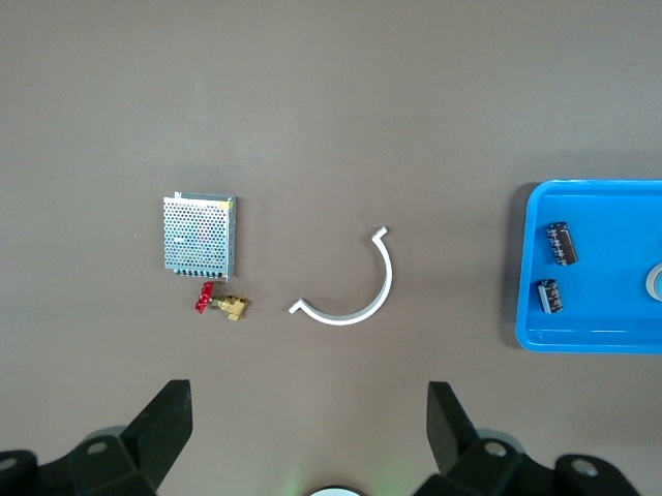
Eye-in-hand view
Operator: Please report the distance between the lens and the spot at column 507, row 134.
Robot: Roughly 58.8cm from the viewpoint.
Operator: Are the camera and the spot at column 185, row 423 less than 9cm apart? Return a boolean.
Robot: False
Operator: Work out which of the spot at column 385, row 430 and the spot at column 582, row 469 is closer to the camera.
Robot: The spot at column 582, row 469 is closer to the camera.
